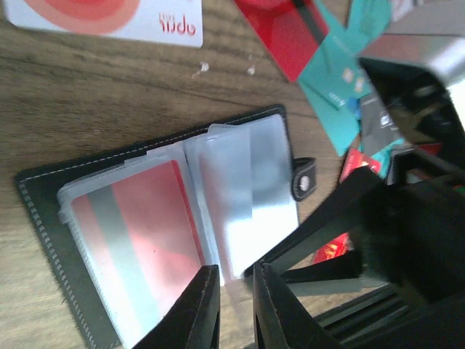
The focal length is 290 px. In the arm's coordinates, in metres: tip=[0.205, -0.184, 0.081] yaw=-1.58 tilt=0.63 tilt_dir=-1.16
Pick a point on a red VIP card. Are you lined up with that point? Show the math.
Red VIP card: at (291, 27)
Where the gripper would land if it went straight down: (168, 225)
Offset right in the image ≈ 0.096 m
Offset up in the image ≈ 0.114 m
Image right, in the arm's axes = (cos(yaw), sin(yaw)) = (cos(-1.58), sin(-1.58)) = (-0.009, -1.000)
Image up, in the arm's axes = (-sin(yaw), cos(yaw)) = (1.000, -0.009)
Move = offset right * image right + offset up * image up = 0.096 * (-0.009, -1.000) + 0.114 * (1.000, -0.009) = (0.113, -0.097) m
Target = tip + move = (0.205, -0.184) + (0.113, -0.097) = (0.318, -0.281) m
Distance to move = sqrt(0.113^2 + (-0.097)^2) = 0.149 m
Lined up (within 0.02 m)? 0.149 >= 0.02, so no
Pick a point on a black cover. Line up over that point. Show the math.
Black cover: at (39, 185)
Where the gripper would land if it went straight down: (168, 225)
Offset right in the image ≈ -0.053 m
Offset up in the image ≈ 0.026 m
Image right, in the arm's axes = (cos(yaw), sin(yaw)) = (cos(-1.58), sin(-1.58)) = (-0.009, -1.000)
Image up, in the arm's axes = (-sin(yaw), cos(yaw)) = (1.000, -0.009)
Move = offset right * image right + offset up * image up = -0.053 * (-0.009, -1.000) + 0.026 * (1.000, -0.009) = (0.026, 0.053) m
Target = tip + move = (0.205, -0.184) + (0.026, 0.053) = (0.231, -0.131) m
Distance to move = sqrt(0.026^2 + 0.053^2) = 0.059 m
Lined up to begin with (within 0.02 m)? 0.059 >= 0.02, so no
